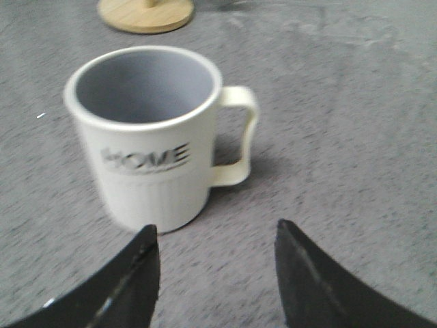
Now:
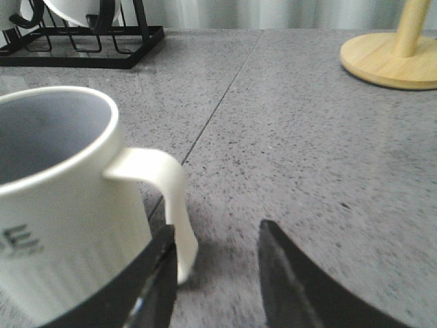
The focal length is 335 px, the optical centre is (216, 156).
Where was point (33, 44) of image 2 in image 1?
out of view
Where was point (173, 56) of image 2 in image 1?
out of view
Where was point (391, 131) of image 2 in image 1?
hidden
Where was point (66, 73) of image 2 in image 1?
out of view
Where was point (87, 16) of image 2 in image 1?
out of view
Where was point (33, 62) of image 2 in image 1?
out of view
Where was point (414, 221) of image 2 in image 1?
hidden
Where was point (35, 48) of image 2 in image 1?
out of view
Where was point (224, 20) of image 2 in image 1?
out of view
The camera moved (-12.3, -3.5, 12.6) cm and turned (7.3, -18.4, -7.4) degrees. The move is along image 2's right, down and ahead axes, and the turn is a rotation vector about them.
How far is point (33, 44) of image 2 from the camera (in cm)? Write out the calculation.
Same point in image 1: out of view, so can't triangulate
Depth by eye: about 54.1 cm
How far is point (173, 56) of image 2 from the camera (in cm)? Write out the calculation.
Same point in image 1: out of view, so can't triangulate
Depth by eye: about 46.2 cm
